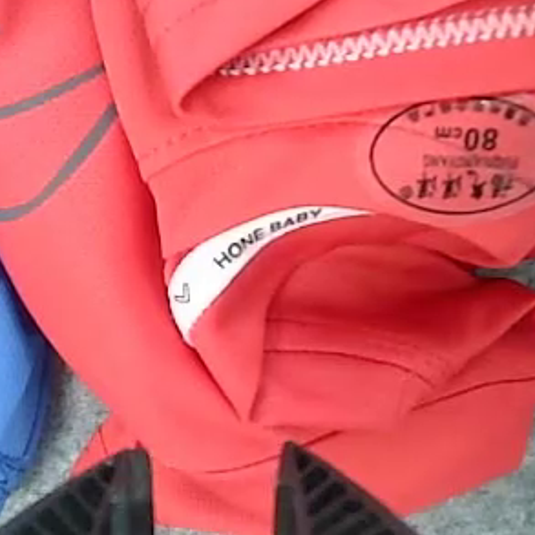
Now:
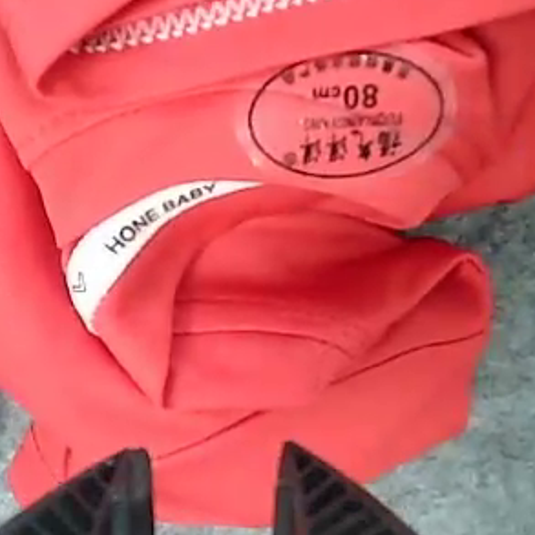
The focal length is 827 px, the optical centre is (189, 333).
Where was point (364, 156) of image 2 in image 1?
[476, 195]
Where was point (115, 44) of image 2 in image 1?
[249, 70]
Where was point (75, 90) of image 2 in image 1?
[208, 109]
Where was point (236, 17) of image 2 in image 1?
[367, 54]
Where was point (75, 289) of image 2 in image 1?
[178, 299]
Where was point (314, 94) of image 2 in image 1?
[437, 133]
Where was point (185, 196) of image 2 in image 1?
[291, 218]
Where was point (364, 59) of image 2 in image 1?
[487, 104]
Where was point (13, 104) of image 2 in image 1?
[143, 118]
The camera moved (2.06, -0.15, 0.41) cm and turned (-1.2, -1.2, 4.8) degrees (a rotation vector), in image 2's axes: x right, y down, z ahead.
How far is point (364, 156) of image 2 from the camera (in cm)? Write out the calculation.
Same point in image 1: (476, 195)
Lens distortion: small
Corrected for the turn = (476, 195) rotated by (1.2, 1.2, -4.8) degrees = (483, 151)
Parallax in x = 483 - 364 = 119 px
Pixels from centre = 483 - 189 = 294 px
Depth = (focal length × move right - pixels from centre × move ahead) / parallax = (827 × 2.06 - 294 × 0.41) / 119 = (1703.62 - 120.54) / 119 = 1583.08 / 119 = 13.3 cm
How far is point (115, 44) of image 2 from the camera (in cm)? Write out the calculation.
Same point in image 1: (249, 70)
Lens distortion: small
Corrected for the turn = (249, 70) rotated by (1.2, 1.2, -4.8) degrees = (244, 46)
Parallax in x = 244 - 115 = 129 px
Pixels from centre = 244 - 189 = 55 px
Depth = (focal length × move right - pixels from centre × move ahead) / parallax = (827 × 2.06 - 55 × 0.41) / 129 = (1703.62 - 22.55) / 129 = 1681.07 / 129 = 13.0 cm
